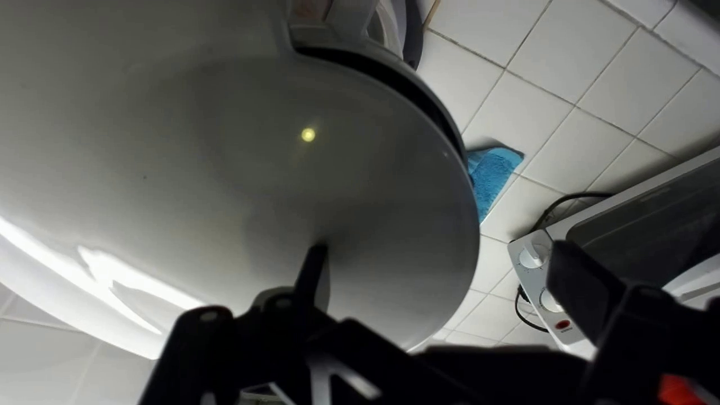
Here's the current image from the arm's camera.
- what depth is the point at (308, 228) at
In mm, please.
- The camera is 151 mm from the point at (308, 228).
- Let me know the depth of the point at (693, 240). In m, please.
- 0.537 m, roughly.
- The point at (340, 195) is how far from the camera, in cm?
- Estimated at 14.3 cm.
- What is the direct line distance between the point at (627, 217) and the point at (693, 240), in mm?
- I get 79 mm.
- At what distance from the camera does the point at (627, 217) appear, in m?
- 0.564 m or so.
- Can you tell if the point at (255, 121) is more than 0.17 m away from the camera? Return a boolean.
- false
